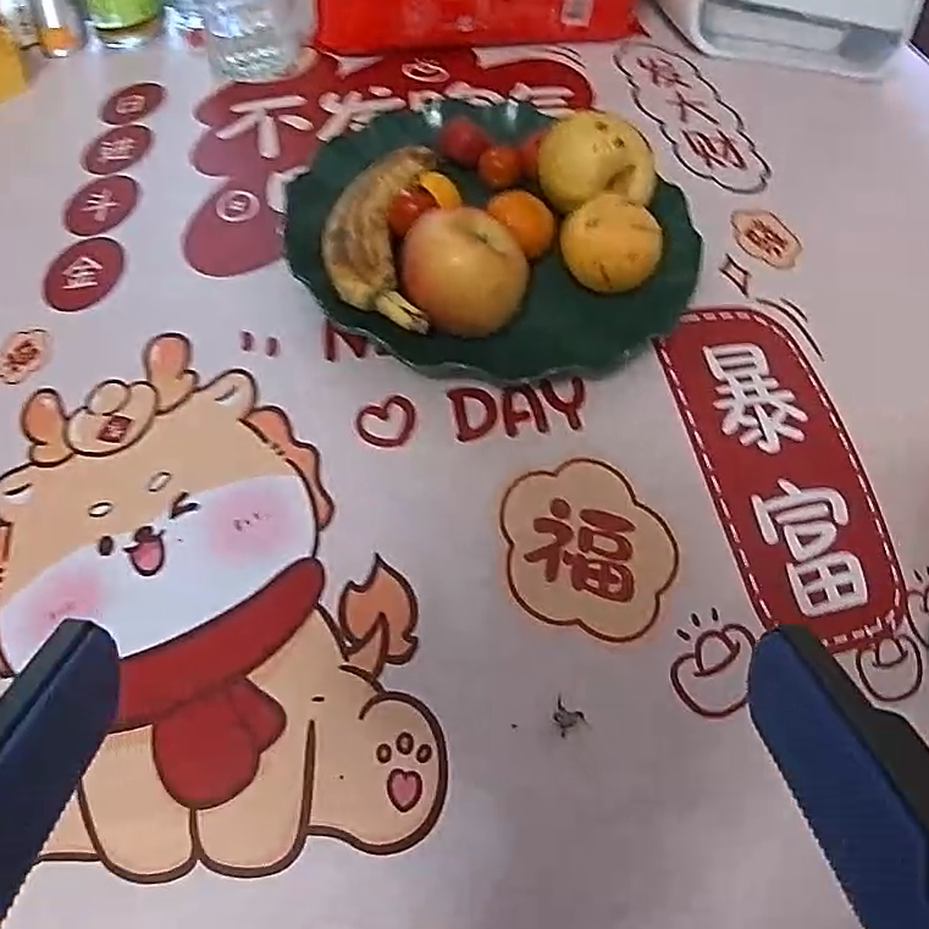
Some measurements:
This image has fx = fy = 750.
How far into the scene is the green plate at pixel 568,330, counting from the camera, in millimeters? Around 389 millimeters
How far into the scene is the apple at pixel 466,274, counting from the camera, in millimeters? Around 346 millimeters
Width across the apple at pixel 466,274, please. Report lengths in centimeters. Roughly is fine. Around 6 centimeters
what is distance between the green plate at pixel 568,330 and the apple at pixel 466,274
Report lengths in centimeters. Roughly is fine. Around 7 centimeters
